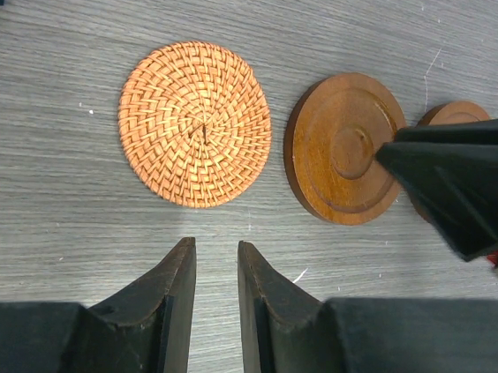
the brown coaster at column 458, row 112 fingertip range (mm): 264
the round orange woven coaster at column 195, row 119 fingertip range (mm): 91
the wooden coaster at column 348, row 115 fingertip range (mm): 159
